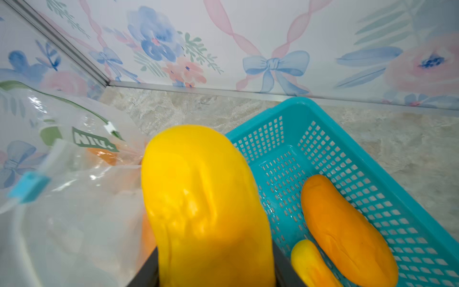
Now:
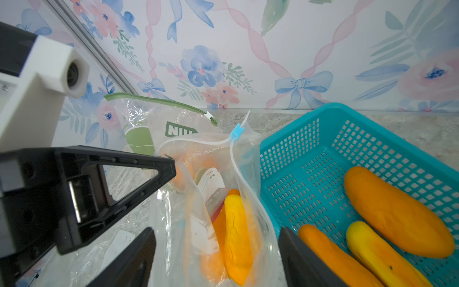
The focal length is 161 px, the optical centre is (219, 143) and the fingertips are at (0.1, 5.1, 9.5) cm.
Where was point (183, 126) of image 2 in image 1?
[92, 135]
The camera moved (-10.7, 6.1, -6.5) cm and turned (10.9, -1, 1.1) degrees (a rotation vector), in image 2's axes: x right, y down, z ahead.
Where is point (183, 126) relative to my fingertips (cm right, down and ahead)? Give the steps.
Same point in image 1: (92, 135)
Lens distortion: small
Corrected for the turn = (92, 135) rotated by (-10.9, 1, -1.1) degrees = (95, 168)
Parallax in x = 95 - 183 = -88 px
Pixels from centre = 95 - 219 = -124 px
Depth = (focal length × move right - pixels from centre × move ahead) / parallax = (161 × (-10.7) - (-124) × (-6.5)) / (-88) = (-1722.7 - 806) / (-88) = -2528.7 / (-88) = 28.7 cm
Right of the camera ≈ -6.4 cm
Down from the camera ≈ -2.8 cm
From the fingertips = (right, down, depth) - fingertips = (-6.4, -2.8, 28.7) - (0.1, 5.1, 9.5) = (-6.5, -7.9, 19.2) cm
Would the fingertips close on that exact spot? no
